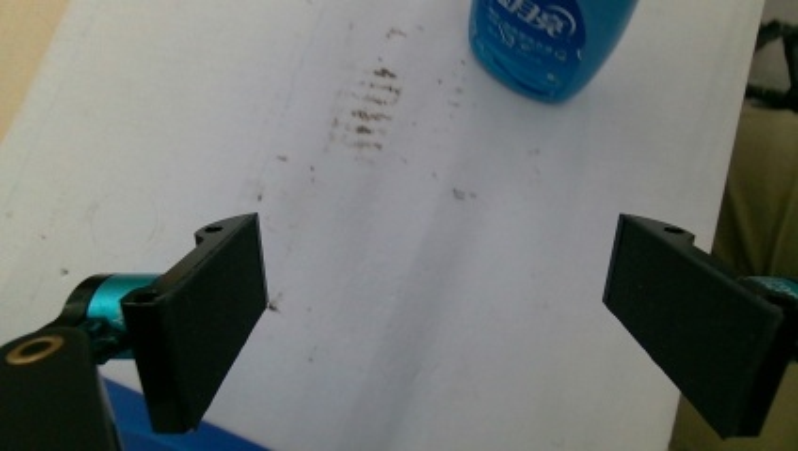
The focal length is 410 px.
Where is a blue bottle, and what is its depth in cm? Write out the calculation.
Location: (544, 42)
Edges: (475, 51), (610, 51)
Size in pixels = 610 − 475 = 135 px
Physical size ≈ 8.3 cm
Distance from the camera = focal length × physical size ÷ size in pixels = 410 × 8.3 ÷ 135 = 25.2 cm
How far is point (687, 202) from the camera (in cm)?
26.1
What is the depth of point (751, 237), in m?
0.40
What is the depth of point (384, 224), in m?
0.27
